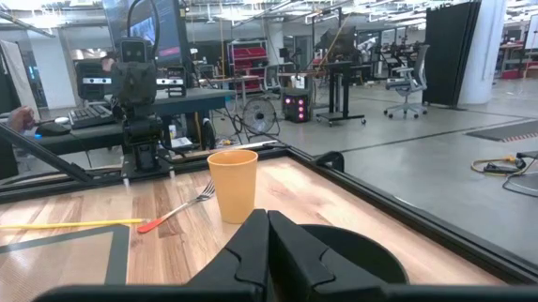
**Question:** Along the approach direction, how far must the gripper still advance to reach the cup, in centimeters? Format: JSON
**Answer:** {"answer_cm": 34.2}

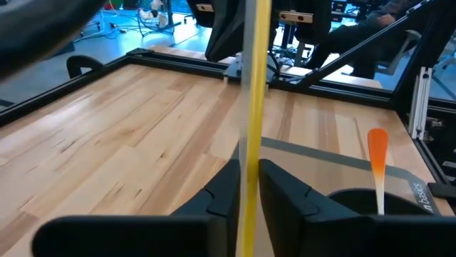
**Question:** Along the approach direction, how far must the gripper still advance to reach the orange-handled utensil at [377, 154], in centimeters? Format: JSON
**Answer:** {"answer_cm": 12.8}

